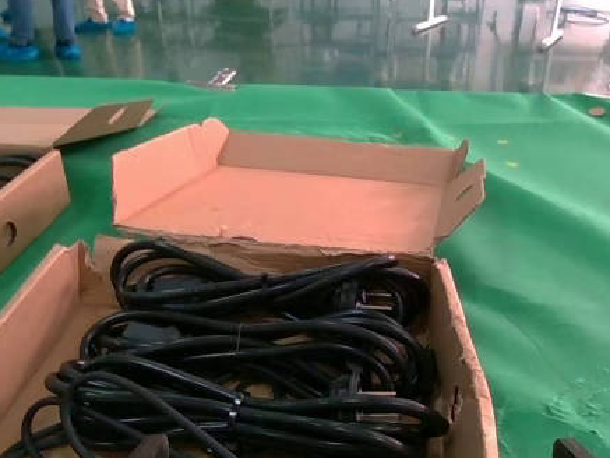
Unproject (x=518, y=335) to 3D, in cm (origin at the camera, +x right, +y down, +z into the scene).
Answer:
(13.5, 6.8, 33.7)

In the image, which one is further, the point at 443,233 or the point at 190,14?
the point at 190,14

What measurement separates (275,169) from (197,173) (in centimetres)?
7.3

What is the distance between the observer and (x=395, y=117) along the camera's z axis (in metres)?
0.626

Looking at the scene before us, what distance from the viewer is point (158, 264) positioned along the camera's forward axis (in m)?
0.369

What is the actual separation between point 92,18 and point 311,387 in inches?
149.32

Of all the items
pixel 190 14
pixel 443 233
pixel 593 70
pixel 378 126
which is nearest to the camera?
pixel 443 233

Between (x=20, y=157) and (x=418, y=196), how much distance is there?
335 millimetres

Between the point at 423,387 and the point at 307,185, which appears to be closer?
the point at 423,387

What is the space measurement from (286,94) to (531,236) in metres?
0.390

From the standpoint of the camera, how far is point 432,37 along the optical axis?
3.359 metres

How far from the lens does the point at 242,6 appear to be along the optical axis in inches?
161.86

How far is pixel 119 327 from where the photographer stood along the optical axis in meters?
0.333

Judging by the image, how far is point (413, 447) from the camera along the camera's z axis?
0.844ft

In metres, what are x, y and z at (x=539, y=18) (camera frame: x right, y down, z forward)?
(1.609, -1.442, 3.623)

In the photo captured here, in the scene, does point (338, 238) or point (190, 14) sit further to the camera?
point (190, 14)

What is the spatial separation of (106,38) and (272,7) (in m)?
1.217

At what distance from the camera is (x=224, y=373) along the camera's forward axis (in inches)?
12.19

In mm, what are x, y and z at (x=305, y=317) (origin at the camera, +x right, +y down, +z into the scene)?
(1, 52, 325)

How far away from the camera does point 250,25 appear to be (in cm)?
368.1

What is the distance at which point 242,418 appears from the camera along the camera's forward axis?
10.12 inches

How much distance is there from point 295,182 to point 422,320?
210mm

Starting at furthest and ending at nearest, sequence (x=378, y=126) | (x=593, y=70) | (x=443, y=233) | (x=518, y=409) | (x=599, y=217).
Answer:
1. (x=593, y=70)
2. (x=378, y=126)
3. (x=599, y=217)
4. (x=443, y=233)
5. (x=518, y=409)
